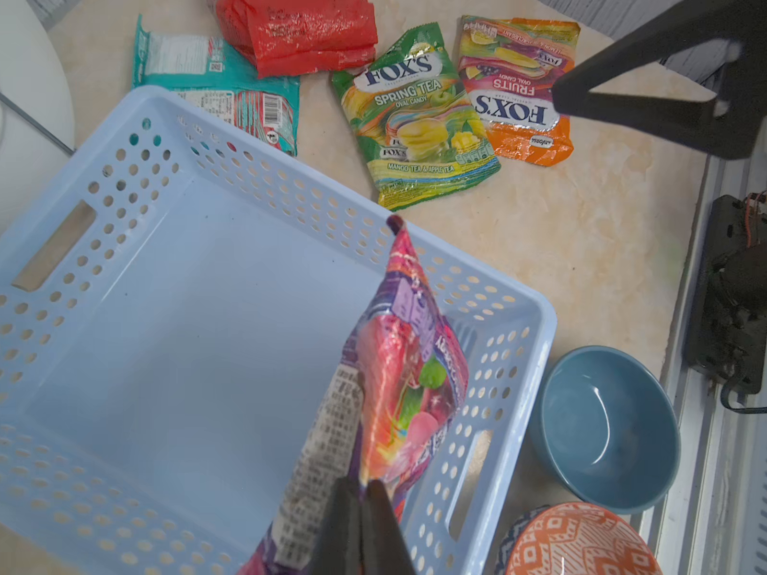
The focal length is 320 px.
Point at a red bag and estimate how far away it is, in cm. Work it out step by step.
Location: (302, 35)
Opposite edges: (226, 38), (377, 38)
Size in the image = 377 − 226 = 151 px
Actual size ≈ 14.8 cm
Distance from the camera = focal length × actual size ÷ size in the image = 320 × 14.8 ÷ 151 = 31.4 cm
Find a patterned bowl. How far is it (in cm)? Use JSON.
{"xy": [575, 542], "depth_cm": 24.8}
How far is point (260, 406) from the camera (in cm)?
25.7
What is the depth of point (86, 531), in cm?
18.1
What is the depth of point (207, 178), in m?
0.29
